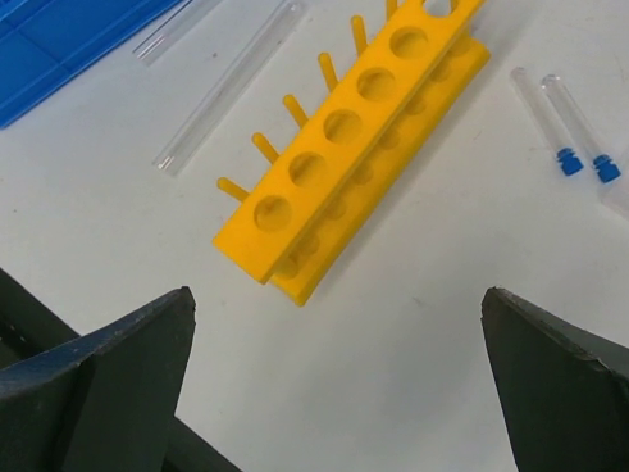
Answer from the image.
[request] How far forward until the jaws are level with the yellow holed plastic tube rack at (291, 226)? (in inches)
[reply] 4.0 in
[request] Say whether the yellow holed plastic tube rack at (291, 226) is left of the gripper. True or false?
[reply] True
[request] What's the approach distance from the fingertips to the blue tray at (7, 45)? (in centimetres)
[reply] 28.0 cm
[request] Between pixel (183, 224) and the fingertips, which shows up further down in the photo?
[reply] The fingertips
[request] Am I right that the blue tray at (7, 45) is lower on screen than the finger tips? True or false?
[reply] False
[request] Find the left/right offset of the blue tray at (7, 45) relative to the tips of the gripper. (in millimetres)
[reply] 259 mm to the left
